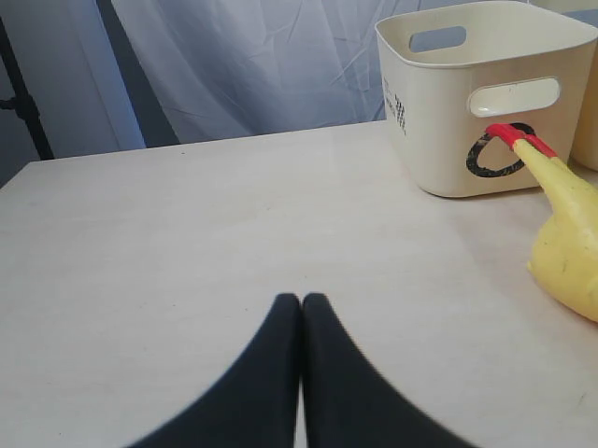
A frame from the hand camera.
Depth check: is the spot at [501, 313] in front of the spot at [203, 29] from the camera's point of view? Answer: yes
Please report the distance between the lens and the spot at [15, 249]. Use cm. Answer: The spot at [15, 249] sits 50.3 cm from the camera.
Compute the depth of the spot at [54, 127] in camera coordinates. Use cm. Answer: In this image, the depth of the spot at [54, 127] is roughly 108.9 cm.
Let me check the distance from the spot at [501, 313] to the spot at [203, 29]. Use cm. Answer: Going straight from the spot at [501, 313] to the spot at [203, 29] covers 69.1 cm.
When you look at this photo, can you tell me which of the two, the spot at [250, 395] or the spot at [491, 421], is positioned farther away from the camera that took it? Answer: Comparing the spot at [250, 395] with the spot at [491, 421], the object at greater depth is the spot at [491, 421].
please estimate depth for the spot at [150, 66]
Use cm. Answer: The z-distance from the camera to the spot at [150, 66] is 90.5 cm.
